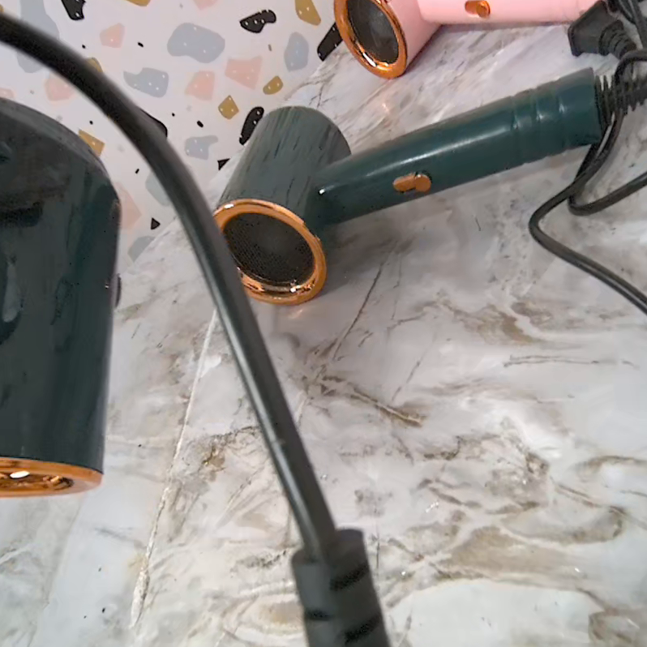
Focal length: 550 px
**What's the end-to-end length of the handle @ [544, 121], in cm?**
Around 15.9 cm

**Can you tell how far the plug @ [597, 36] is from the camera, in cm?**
Around 33.4 cm

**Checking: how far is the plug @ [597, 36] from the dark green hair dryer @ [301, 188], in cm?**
Around 20.2 cm

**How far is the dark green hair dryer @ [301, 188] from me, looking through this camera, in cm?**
Around 32.2 cm

